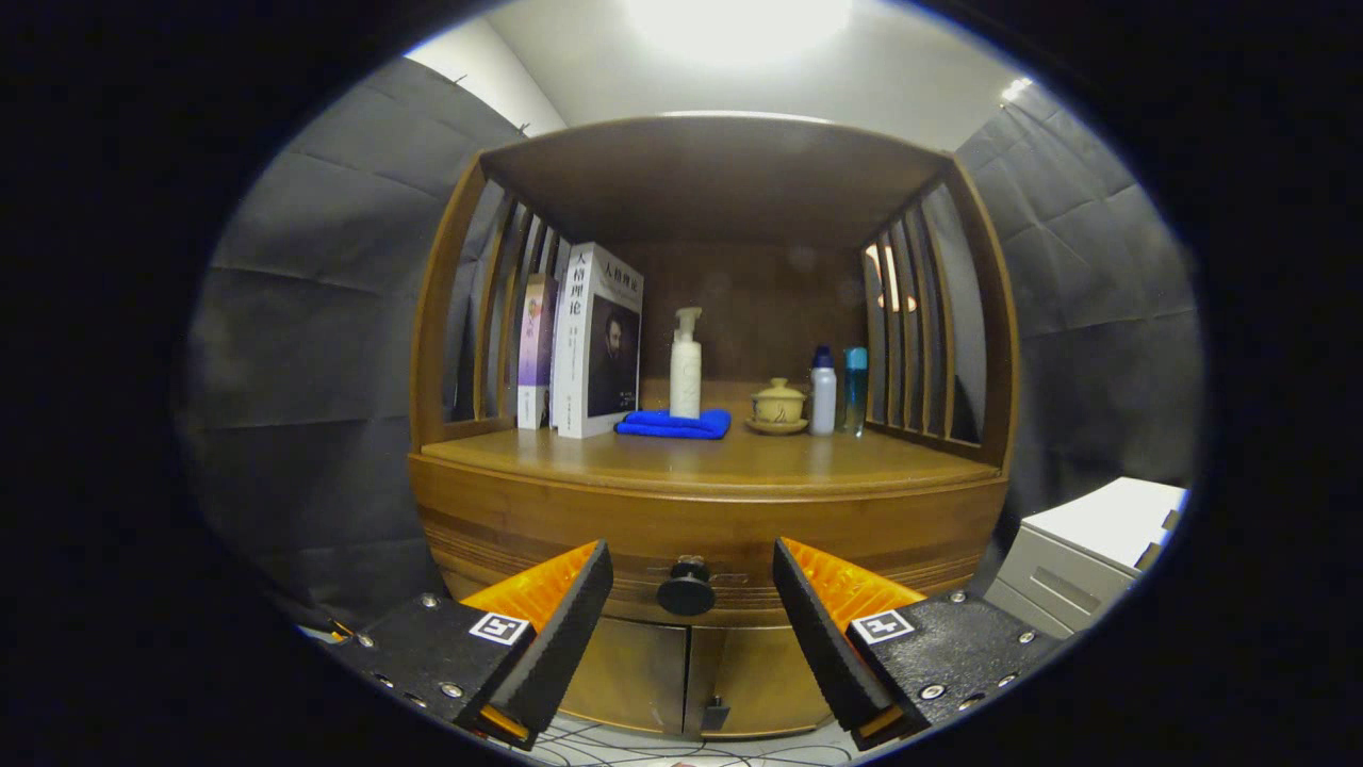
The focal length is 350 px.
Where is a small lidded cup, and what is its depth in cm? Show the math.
Position in the image: (779, 406)
Edge pixels: (752, 406), (804, 406)
Size in the image = 804 - 752 = 52 px
Real size: about 7.2 cm
Distance from the camera = focal length * real size / size in the image = 350 * 7.2 / 52 = 48.5 cm
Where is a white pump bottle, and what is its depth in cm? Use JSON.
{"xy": [685, 362], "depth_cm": 48.6}
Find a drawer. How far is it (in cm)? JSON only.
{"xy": [704, 542], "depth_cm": 22.6}
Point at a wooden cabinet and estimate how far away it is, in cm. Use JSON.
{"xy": [511, 511], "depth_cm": 23.6}
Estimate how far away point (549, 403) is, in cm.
43.8
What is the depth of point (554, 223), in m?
0.47
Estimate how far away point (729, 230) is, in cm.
52.4
